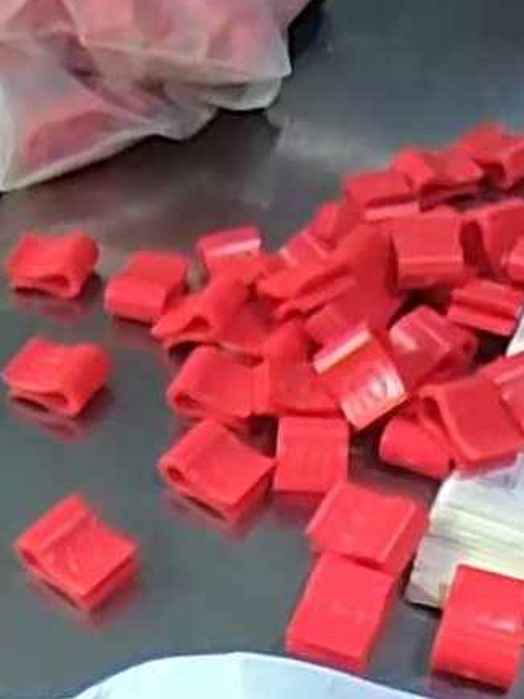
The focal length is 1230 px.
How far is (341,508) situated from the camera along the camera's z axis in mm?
328

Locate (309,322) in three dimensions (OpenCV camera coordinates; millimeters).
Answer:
(14, -8, 375)

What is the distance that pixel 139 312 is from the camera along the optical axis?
0.397m

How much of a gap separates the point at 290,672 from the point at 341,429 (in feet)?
0.321

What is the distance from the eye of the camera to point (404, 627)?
0.319m

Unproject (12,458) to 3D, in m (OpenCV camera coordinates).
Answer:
(-0.074, 0.032, 0.357)

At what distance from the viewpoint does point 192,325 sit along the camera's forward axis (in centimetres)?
37.9

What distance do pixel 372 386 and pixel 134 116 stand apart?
0.556ft

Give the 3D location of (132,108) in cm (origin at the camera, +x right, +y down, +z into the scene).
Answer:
(-4.8, -8.9, 46.4)

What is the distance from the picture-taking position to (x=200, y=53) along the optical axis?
0.438m

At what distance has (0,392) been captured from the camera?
1.233ft

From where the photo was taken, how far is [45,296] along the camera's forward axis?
412 mm

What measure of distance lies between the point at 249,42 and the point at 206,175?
2.61 inches

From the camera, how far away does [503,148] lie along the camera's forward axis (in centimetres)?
45.3

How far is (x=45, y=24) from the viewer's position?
1.470 ft
